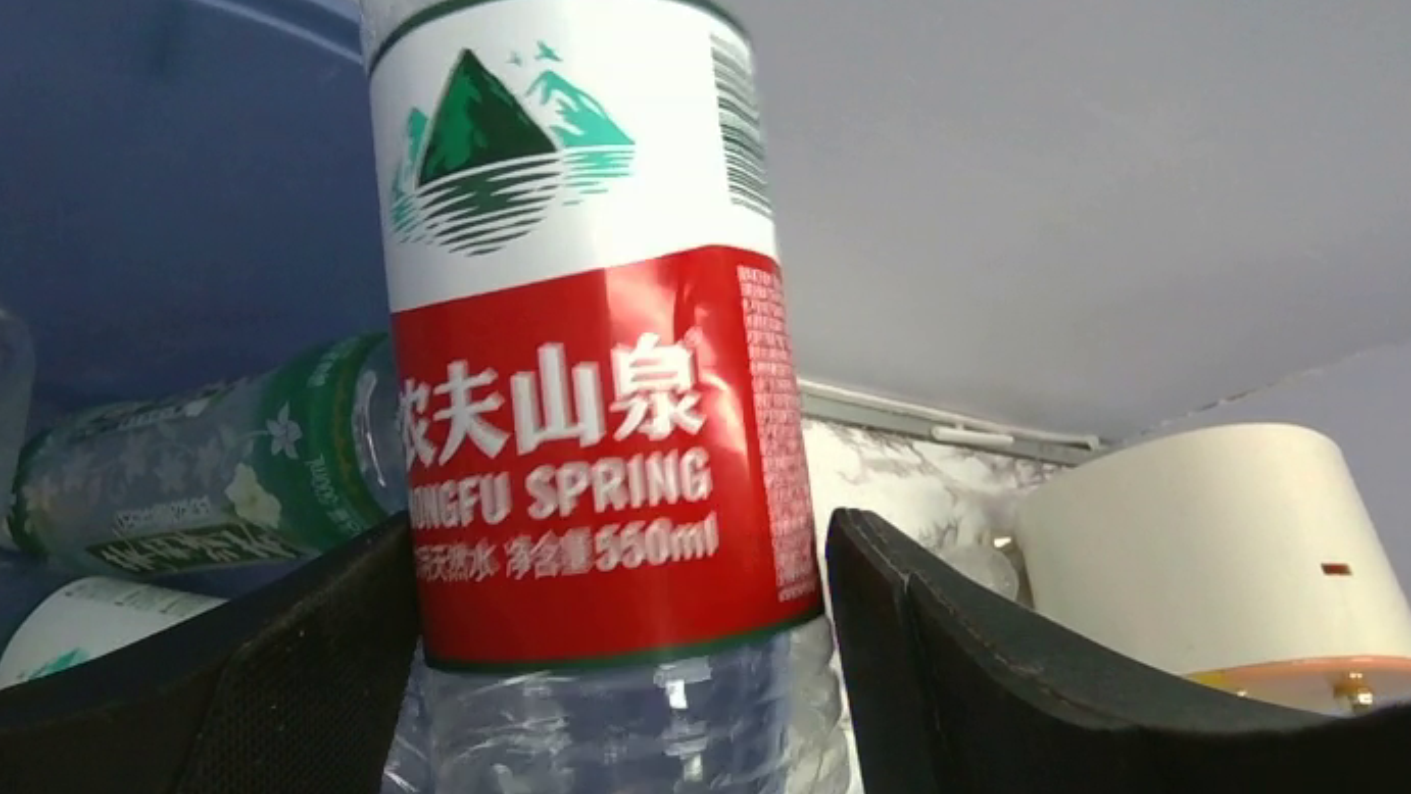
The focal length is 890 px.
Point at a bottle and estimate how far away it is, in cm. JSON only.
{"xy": [634, 697], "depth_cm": 11.0}
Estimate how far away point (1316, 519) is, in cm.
58.4
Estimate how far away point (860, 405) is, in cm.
73.8
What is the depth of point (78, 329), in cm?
25.3
